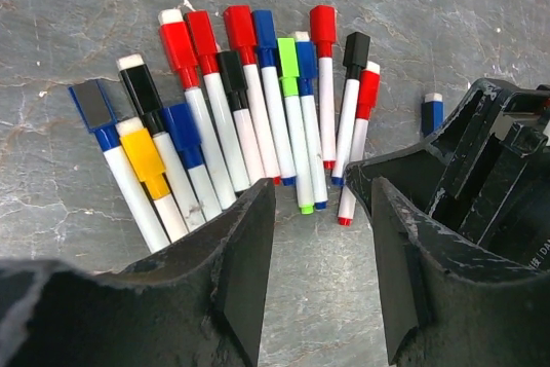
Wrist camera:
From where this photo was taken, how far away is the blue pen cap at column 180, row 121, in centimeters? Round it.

~20 cm

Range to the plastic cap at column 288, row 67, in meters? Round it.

~0.24 m

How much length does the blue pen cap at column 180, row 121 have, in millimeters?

~33 mm

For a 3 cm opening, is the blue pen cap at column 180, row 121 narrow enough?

yes

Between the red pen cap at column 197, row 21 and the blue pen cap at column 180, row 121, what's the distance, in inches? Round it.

~2 in

